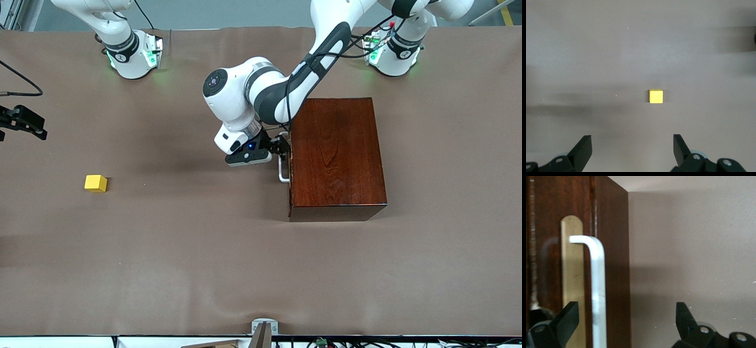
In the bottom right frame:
which way to nudge the arm for the handle at column 597, row 284, left or right
=> I'm going with left.
which way to nudge the arm for the drawer at column 550, row 250, left or right
=> I'm going with left.
At what distance from the camera does the drawer at column 550, row 250 appear?
=> Estimated at 0.143 m.
